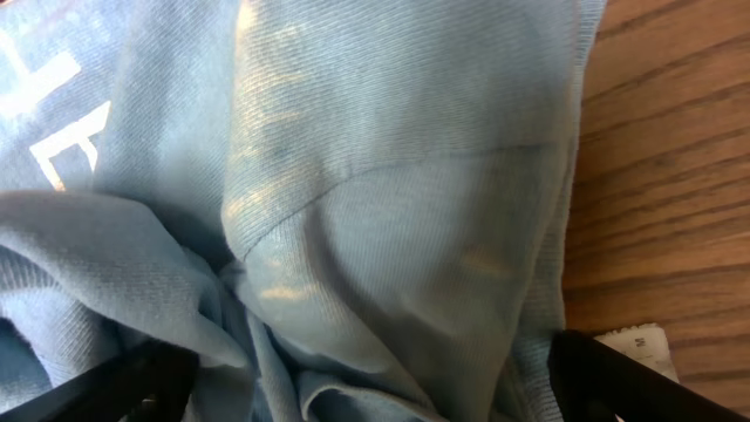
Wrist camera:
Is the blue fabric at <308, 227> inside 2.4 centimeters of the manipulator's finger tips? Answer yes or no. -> No.
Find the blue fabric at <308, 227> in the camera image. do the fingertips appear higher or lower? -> Lower.
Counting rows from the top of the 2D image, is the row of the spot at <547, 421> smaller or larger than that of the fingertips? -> Larger.
